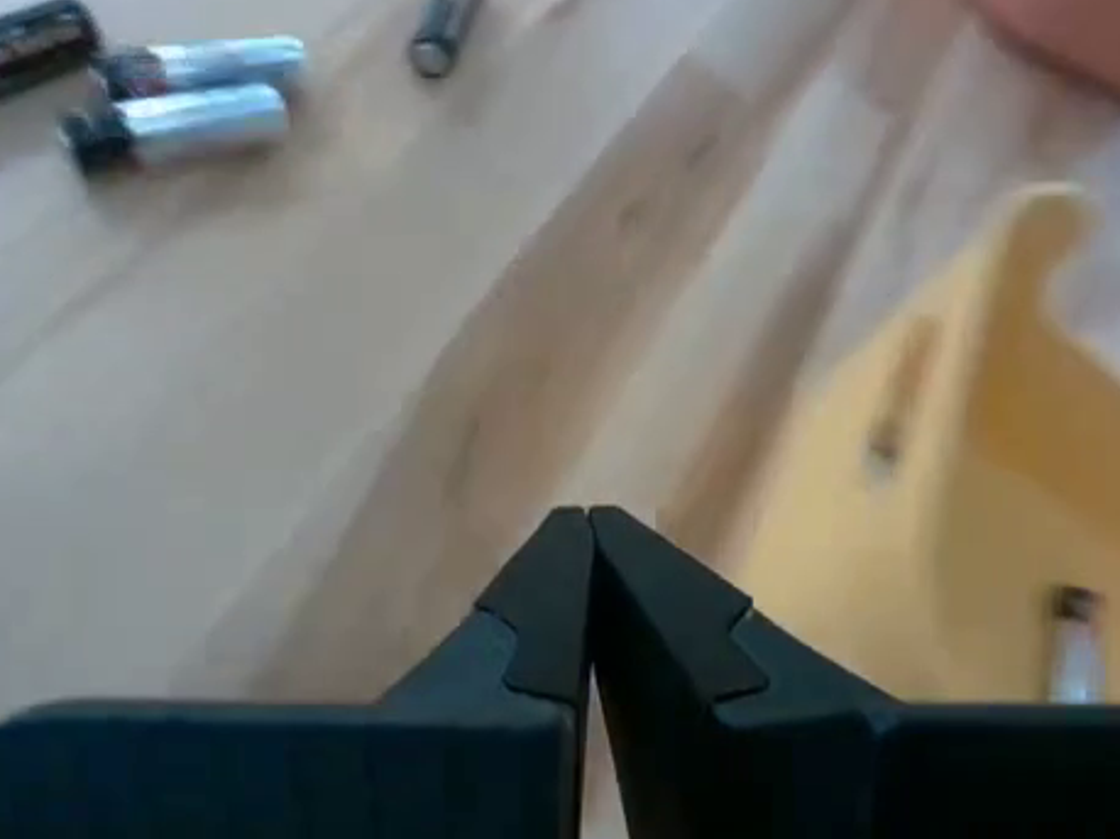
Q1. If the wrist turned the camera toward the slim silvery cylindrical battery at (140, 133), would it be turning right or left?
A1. Left

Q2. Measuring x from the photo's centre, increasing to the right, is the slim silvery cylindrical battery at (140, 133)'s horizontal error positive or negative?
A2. Negative

